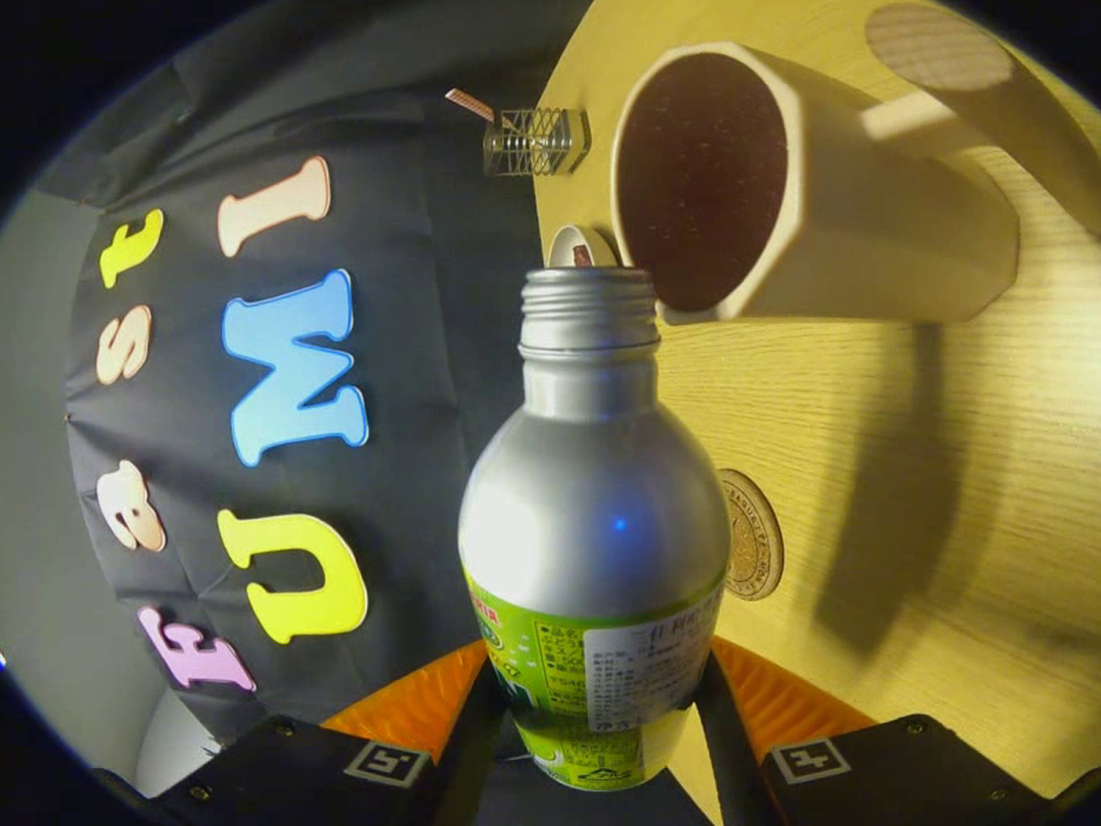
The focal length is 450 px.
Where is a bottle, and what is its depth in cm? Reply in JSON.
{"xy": [589, 531], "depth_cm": 7.9}
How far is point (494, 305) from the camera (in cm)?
69.2
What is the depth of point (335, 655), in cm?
70.9
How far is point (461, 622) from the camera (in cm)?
76.1
